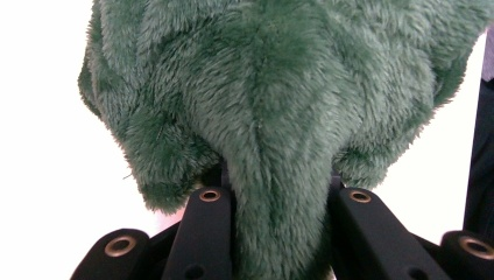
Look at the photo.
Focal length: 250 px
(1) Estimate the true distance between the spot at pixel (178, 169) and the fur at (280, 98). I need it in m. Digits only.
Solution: 0.047
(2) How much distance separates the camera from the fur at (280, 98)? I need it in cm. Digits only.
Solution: 7.3
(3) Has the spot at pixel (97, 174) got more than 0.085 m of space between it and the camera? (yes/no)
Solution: Yes.
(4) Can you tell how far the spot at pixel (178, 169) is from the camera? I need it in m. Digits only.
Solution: 0.094
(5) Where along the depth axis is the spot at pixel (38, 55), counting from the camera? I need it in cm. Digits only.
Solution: 20.9
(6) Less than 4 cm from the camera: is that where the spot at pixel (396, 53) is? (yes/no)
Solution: No.
